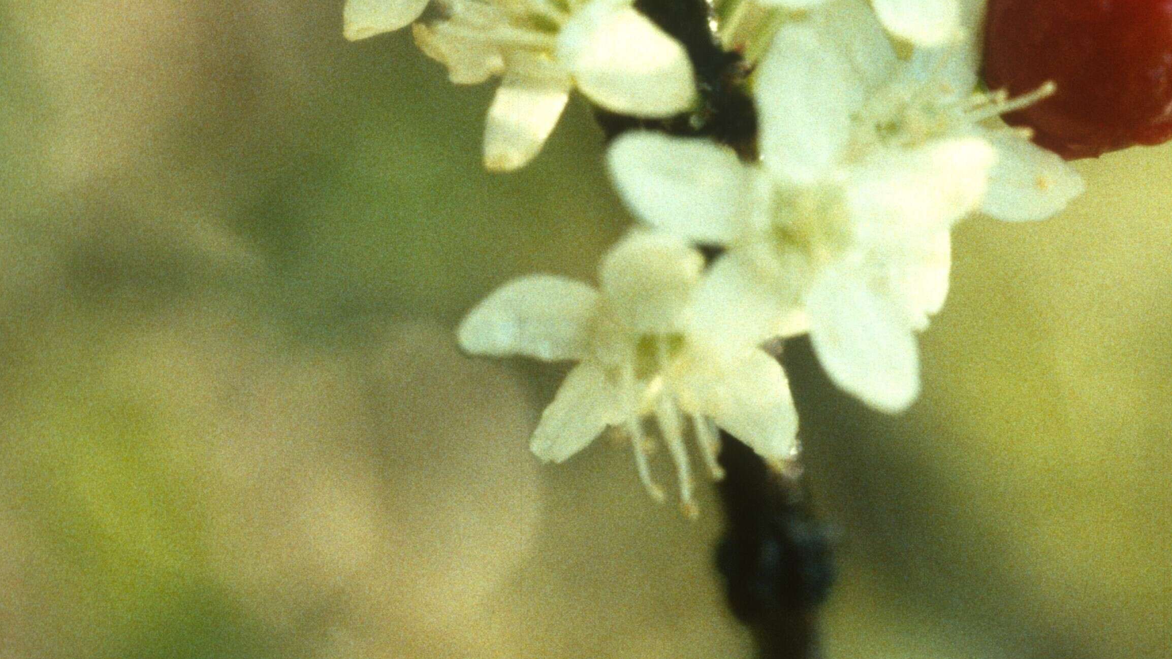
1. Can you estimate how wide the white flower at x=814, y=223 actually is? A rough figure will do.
0.01 metres
